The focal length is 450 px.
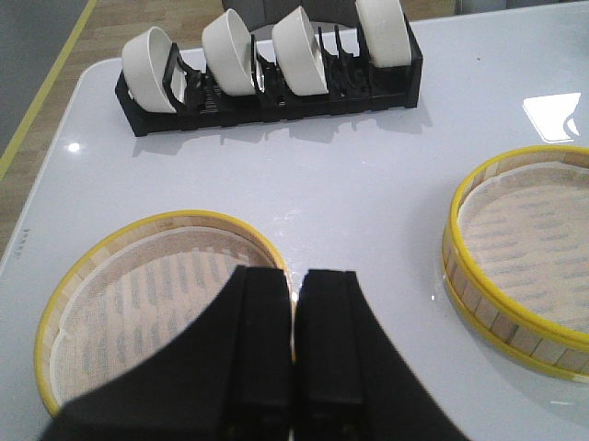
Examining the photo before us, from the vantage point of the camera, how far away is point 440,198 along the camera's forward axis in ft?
1.710

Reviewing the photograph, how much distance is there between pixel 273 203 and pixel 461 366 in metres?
0.265

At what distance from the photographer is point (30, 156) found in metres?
1.944

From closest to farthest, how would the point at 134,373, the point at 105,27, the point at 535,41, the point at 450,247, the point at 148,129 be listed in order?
1. the point at 134,373
2. the point at 450,247
3. the point at 148,129
4. the point at 535,41
5. the point at 105,27

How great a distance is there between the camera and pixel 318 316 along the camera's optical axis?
0.095 m

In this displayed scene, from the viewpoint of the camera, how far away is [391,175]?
55.4cm

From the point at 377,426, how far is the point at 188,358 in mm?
32

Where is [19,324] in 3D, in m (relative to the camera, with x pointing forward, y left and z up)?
(0.468, 0.283, -0.128)

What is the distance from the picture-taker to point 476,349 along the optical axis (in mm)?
403

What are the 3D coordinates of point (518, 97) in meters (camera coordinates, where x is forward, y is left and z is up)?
(0.625, -0.307, 0.141)

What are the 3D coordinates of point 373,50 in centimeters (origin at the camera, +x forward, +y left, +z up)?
(59.2, -10.2, 19.6)

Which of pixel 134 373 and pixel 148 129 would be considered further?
pixel 148 129

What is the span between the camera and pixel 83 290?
44.2 centimetres

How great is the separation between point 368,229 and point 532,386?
210 mm

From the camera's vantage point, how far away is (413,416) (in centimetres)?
6.9

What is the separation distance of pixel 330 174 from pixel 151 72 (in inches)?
10.40

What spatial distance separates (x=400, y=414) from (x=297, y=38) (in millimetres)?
553

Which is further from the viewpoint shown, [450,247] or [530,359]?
[450,247]

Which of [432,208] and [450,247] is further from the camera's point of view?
[432,208]

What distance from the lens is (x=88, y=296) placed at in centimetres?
44.5

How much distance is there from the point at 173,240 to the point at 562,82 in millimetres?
569

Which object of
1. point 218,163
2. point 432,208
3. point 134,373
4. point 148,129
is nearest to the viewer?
point 134,373

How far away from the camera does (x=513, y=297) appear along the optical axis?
40.1cm
